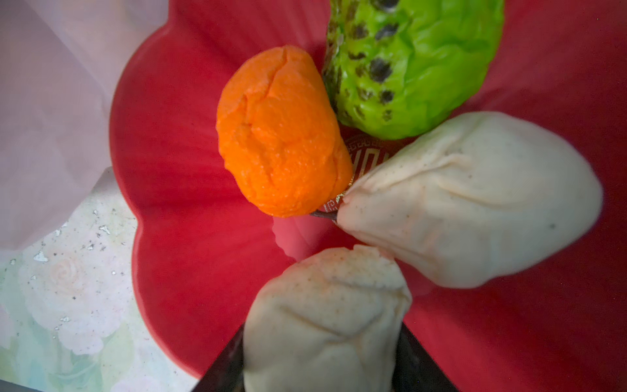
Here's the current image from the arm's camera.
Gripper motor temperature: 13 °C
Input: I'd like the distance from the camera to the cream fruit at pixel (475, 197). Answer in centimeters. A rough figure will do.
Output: 7
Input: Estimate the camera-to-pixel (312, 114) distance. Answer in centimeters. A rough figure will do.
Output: 8
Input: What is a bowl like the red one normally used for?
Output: Holding or serving food
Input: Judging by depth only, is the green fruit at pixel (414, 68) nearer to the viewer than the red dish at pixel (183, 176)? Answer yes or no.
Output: yes
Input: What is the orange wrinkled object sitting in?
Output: It is sitting in the red bowl, next to the green object with dark spots.
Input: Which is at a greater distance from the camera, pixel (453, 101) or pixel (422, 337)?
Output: pixel (422, 337)
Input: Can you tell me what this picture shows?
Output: A close-up of a red bowl with a wavy rim holding wrinkled orange, green and cream-coloured objects that look like toy fruit or vegetables, with one cream piece at the gripper.
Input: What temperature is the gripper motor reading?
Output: The gripper motor temperature reads 13 °C.
